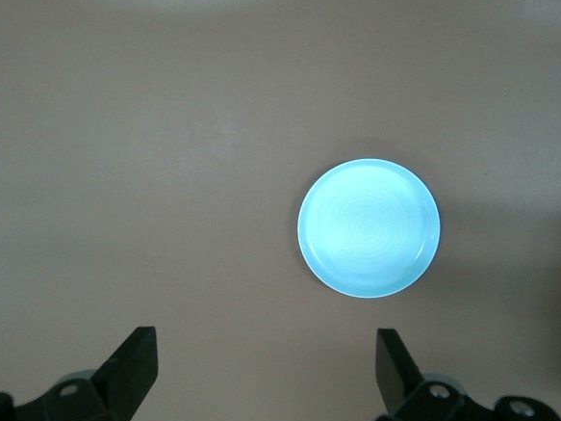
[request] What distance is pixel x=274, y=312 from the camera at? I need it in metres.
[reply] About 0.532 m.
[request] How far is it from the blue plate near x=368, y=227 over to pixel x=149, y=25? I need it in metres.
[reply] About 0.413 m.
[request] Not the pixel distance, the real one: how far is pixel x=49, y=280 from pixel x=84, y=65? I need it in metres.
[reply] About 0.322 m.
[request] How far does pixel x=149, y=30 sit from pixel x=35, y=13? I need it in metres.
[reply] About 0.173 m.
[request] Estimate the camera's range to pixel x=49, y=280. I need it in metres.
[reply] About 0.568 m.
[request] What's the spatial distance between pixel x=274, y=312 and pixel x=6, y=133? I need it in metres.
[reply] About 0.476 m.
